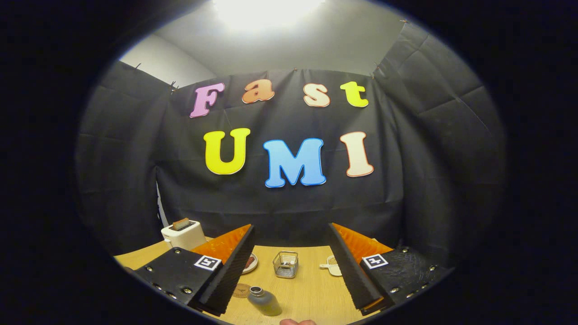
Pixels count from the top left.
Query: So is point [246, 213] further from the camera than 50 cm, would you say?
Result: yes
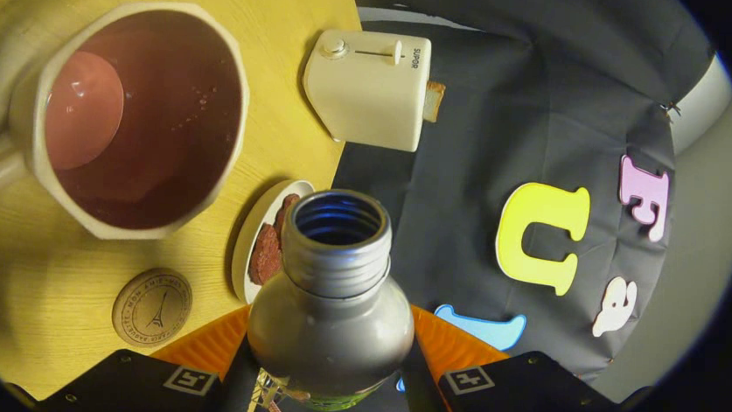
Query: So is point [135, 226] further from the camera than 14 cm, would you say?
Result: no
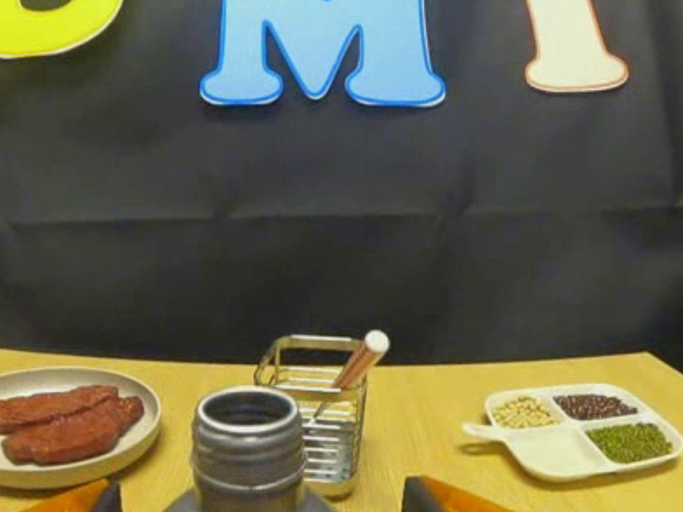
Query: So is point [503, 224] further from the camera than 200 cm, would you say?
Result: no
